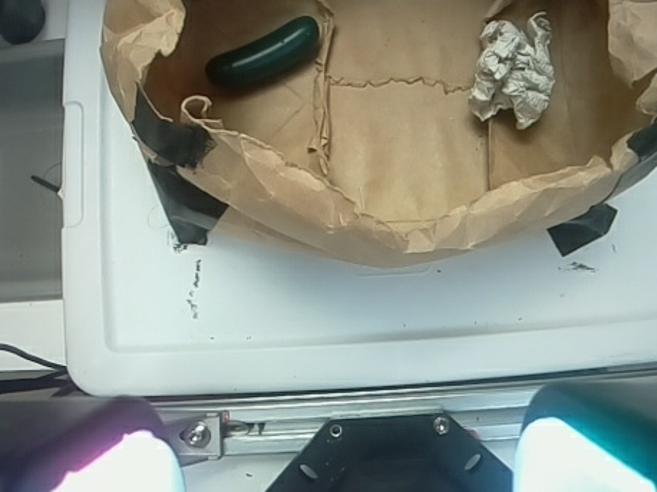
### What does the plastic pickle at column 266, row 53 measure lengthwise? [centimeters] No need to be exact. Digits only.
7

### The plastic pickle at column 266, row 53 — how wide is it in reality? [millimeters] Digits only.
26

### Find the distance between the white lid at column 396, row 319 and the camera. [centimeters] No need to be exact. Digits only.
29

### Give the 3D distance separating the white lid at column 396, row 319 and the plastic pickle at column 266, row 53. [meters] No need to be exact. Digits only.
0.18

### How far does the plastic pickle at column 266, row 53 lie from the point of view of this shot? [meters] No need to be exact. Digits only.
0.28

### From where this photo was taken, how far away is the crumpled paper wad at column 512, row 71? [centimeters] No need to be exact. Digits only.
26

